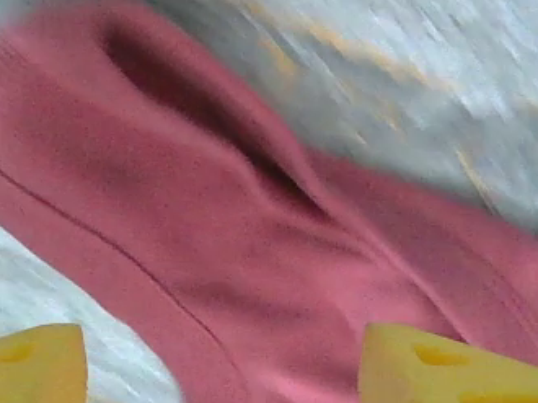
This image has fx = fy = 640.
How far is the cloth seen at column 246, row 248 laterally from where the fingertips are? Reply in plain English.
Roughly 0.3 inches to the right.
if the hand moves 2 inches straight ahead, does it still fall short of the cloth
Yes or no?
yes
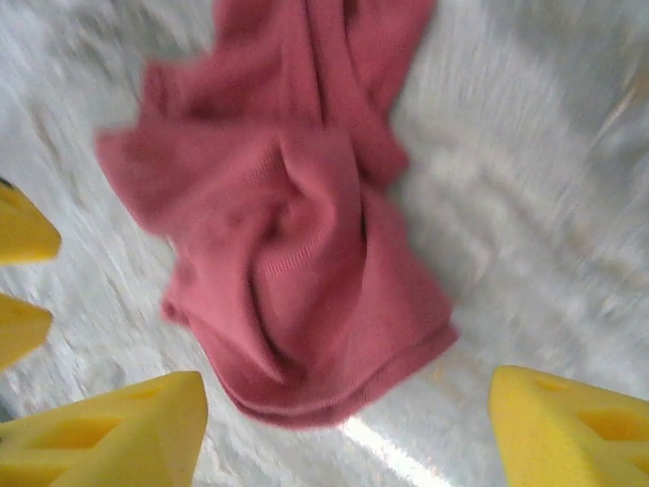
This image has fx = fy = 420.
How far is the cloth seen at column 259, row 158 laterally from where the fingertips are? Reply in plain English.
Roughly 1.3 inches to the left.
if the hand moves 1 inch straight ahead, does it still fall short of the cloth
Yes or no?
yes
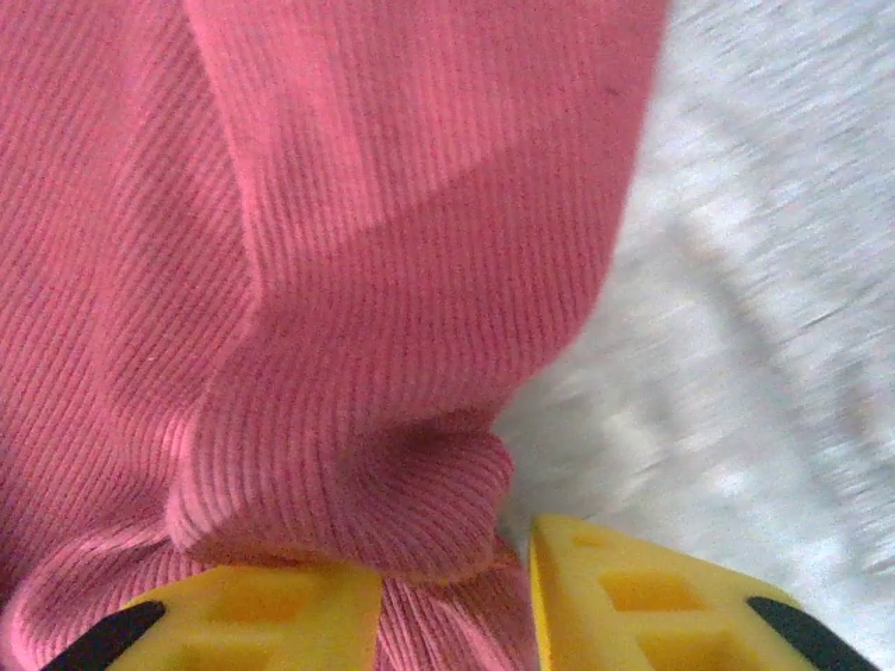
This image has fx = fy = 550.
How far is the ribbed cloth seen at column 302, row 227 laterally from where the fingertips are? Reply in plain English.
Roughly 1.0 inches to the left.
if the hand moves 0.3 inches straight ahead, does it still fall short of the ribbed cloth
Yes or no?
yes
